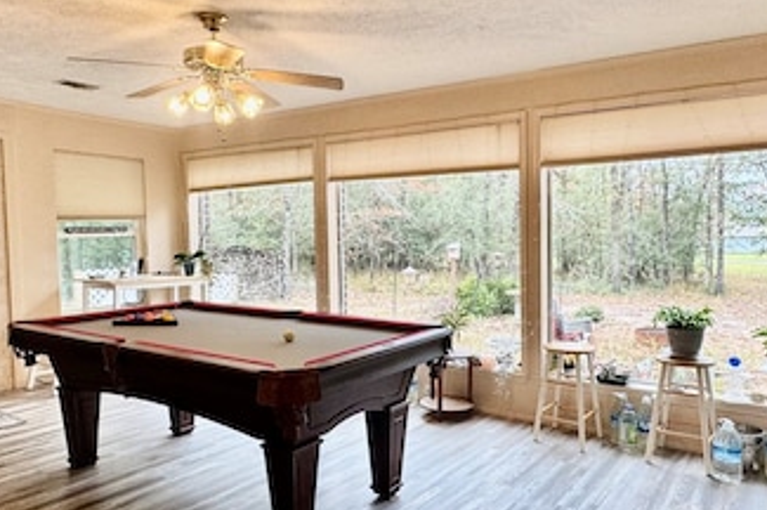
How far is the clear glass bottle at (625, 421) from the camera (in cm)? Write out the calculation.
Opposite edges: (621, 394), (626, 449)
Actual size ~ 35.0 cm
Size in the image = sqrt((626 - 621)**2 + (449 - 394)**2) = 55 px
Focal length ~ 640 px
Distance = focal length * actual size / size in the image = 640 * 35.0 / 55 = 407.3 cm
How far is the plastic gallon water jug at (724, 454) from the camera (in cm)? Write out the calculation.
Opposite edges: (727, 418), (726, 483)
Actual size ~ 36.1 cm
Size in the image = sqrt((727 - 726)**2 + (483 - 418)**2) = 65 px
Distance = focal length * actual size / size in the image = 640 * 36.1 / 65 = 355.4 cm
